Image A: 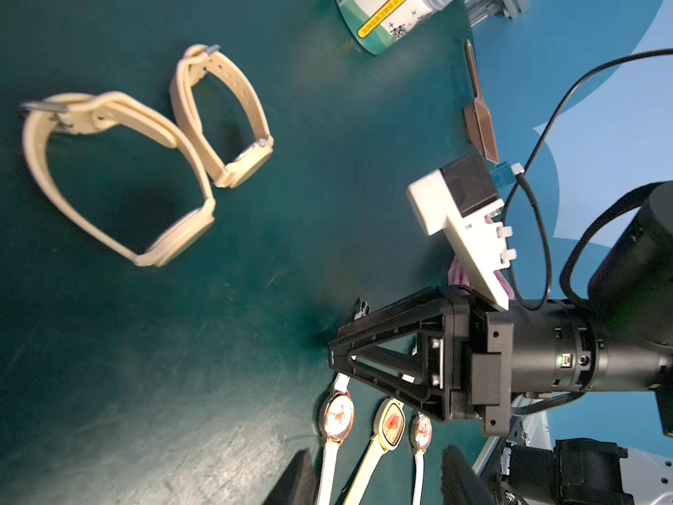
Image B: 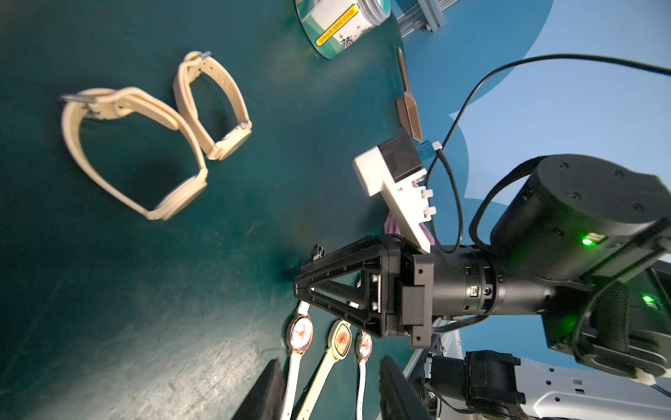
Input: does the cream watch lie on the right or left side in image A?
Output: left
